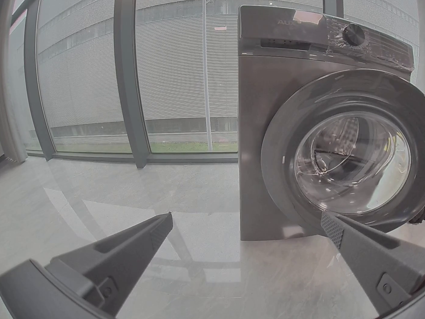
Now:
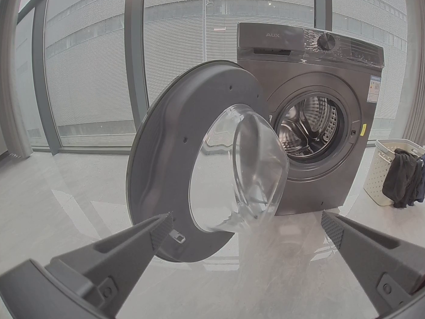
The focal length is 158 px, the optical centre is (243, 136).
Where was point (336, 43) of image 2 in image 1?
[365, 38]
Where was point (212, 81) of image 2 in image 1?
moved
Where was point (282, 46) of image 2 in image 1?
[299, 37]
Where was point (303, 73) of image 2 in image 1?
[326, 74]
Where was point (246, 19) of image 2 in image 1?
hidden
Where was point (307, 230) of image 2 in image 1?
[319, 255]
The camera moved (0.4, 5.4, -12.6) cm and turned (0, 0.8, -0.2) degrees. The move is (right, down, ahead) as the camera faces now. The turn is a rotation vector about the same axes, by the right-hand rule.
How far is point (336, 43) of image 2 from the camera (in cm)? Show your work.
Match in image 1: (365, 38)
Lens distortion: too large to triangulate
Depth ≈ 44.3 cm
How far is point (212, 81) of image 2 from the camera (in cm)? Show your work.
Match in image 1: it moved, so can't triangulate
Depth ≈ 22.8 cm
